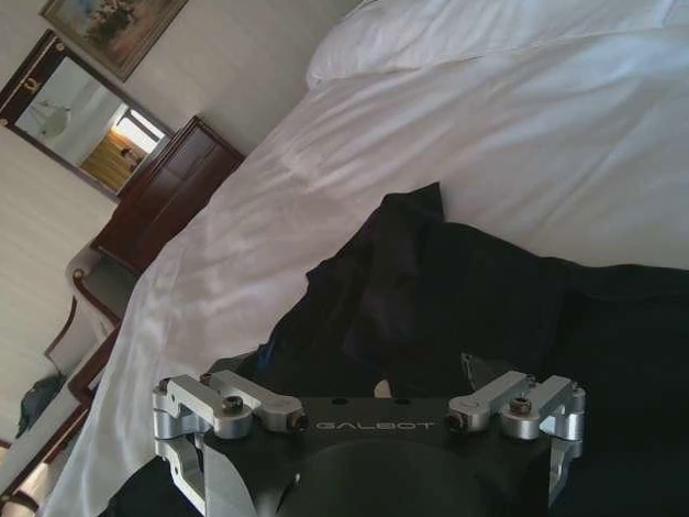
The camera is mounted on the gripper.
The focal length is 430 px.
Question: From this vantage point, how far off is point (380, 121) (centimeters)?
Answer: approx. 65.4 centimeters

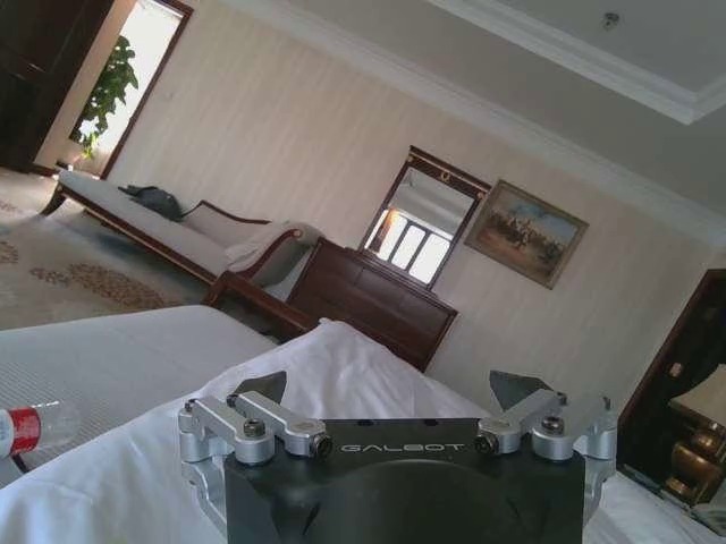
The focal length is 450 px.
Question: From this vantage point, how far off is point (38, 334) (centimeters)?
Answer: approx. 94.5 centimeters

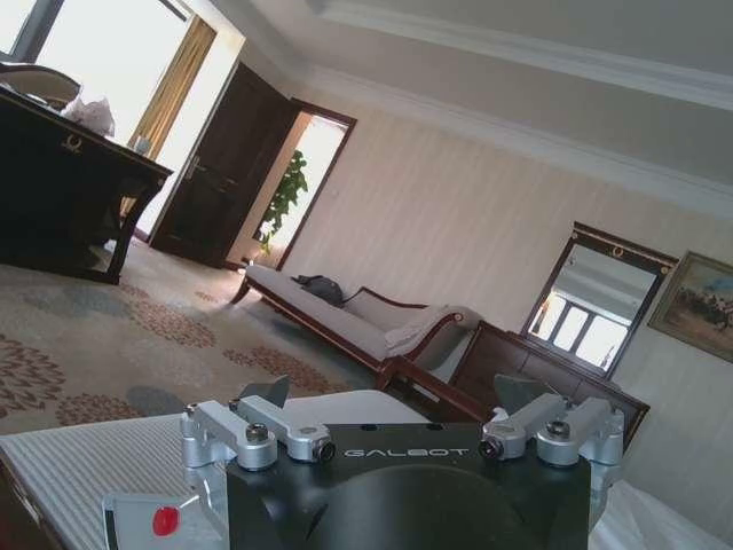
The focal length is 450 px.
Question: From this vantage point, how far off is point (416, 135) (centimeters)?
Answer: approx. 422.7 centimeters

